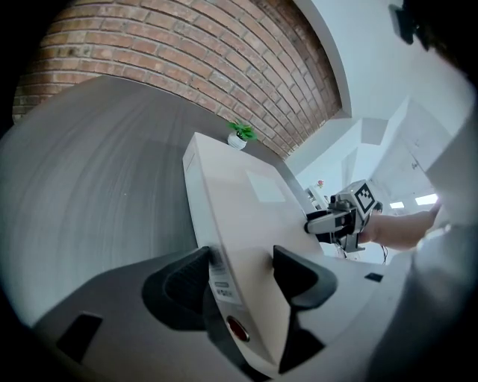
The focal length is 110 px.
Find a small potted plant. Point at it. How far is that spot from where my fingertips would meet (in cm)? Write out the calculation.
Where the fingertips would meet: pixel (246, 243), depth: about 11.0 cm
Small potted plant: pixel (243, 133), depth: about 31.0 cm
Ahead = object depth - fingertip depth = 31.0 - 11.0 = 20.0 cm
Right of the fingertips: about 0.4 cm
Down from the fingertips: about -22.8 cm
Distance = sqrt(ahead^2 + right^2 + down^2) = sqrt(20.0^2 + 0.4^2 + (-22.8)^2) = 30.3 cm
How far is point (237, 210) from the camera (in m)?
0.103
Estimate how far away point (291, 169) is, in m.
0.913
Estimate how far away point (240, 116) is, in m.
0.543
